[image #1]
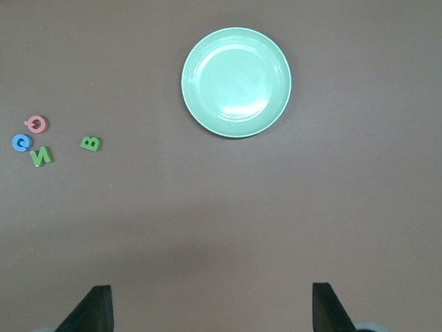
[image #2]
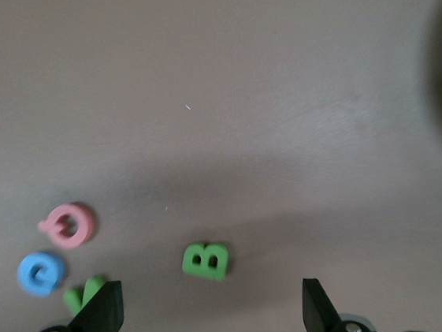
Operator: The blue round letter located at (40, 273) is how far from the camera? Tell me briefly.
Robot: Maybe 23.4 centimeters.
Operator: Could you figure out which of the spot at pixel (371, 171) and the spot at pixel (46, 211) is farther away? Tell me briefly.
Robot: The spot at pixel (46, 211), I'd say.
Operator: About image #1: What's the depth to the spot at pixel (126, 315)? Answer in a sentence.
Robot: Its depth is about 64.7 centimeters.
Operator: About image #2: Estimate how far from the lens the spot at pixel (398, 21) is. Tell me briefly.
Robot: About 20.3 centimeters.
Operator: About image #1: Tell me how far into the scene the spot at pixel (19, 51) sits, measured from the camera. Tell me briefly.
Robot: Estimated at 64.8 centimeters.
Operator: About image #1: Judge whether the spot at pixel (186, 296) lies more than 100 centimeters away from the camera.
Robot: no
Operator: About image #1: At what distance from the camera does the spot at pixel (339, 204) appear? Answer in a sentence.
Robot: The spot at pixel (339, 204) sits about 63.1 centimeters away.
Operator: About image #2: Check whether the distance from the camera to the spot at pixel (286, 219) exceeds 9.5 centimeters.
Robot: yes
